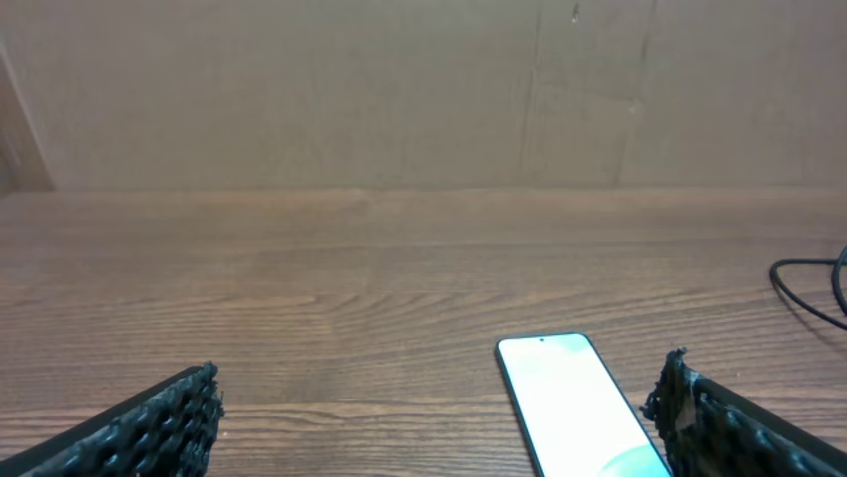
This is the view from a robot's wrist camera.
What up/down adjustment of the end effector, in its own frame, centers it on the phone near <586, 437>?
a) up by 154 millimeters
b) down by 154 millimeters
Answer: b)
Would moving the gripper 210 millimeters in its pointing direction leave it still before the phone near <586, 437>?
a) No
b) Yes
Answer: a)
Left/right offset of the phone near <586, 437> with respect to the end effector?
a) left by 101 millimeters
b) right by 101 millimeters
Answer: b)
